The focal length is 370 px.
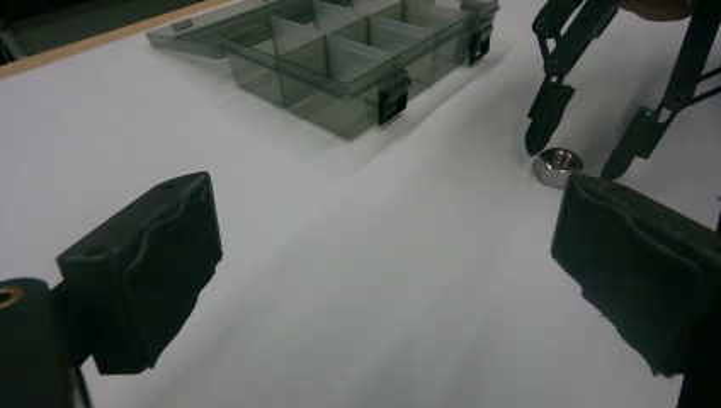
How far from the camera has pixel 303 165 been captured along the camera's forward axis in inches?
8.96

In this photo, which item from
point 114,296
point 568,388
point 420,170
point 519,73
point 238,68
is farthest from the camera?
point 519,73

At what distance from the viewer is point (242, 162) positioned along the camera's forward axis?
0.763 ft

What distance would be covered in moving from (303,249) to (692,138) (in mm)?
256

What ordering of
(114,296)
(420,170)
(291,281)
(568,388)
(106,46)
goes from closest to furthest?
1. (114,296)
2. (568,388)
3. (291,281)
4. (420,170)
5. (106,46)

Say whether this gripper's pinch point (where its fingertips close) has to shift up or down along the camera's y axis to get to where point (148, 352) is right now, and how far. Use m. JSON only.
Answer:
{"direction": "down", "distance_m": 0.032}

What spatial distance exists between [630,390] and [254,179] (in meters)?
0.20

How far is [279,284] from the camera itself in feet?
0.55

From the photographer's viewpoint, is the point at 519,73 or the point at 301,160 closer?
the point at 301,160

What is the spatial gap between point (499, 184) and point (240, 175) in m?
0.15

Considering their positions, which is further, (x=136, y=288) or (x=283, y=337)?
(x=283, y=337)

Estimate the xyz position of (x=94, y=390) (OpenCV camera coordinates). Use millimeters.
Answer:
(-99, 69, 135)

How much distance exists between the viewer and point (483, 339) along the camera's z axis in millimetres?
146

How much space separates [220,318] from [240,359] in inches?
0.85

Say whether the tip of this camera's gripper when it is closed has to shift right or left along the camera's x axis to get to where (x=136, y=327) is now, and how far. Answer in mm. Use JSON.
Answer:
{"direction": "left", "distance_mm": 45}

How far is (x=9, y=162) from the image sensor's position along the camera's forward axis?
0.24 meters

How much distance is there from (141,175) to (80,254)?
18.8 cm

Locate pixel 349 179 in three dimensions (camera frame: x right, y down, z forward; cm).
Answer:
(-0.7, -1.5, 21.7)

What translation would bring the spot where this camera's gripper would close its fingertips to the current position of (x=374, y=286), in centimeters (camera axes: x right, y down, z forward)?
(0.2, 4.1, 5.7)

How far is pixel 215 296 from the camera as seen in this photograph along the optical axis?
0.536 ft

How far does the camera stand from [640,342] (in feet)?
0.22

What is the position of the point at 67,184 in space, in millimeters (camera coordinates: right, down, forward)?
(-178, -12, 222)

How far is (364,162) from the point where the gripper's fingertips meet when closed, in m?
0.12

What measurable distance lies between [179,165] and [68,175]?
68mm

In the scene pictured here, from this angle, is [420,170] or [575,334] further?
[420,170]

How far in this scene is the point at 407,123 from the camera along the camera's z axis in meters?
0.26

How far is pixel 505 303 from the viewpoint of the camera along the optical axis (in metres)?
0.16
